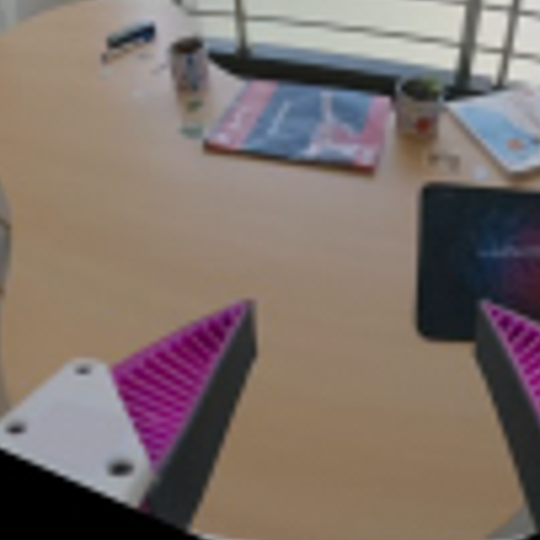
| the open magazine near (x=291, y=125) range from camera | 74.8 centimetres |
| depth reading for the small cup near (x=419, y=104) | 63.3 centimetres |
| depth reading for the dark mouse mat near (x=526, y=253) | 53.9 centimetres |
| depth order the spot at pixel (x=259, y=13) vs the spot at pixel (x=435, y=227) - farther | the spot at pixel (x=259, y=13) |
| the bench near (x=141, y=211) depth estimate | 66.6 centimetres |
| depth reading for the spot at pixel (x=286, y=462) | 43.9 centimetres |
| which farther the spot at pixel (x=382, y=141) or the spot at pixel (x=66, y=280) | the spot at pixel (x=382, y=141) |
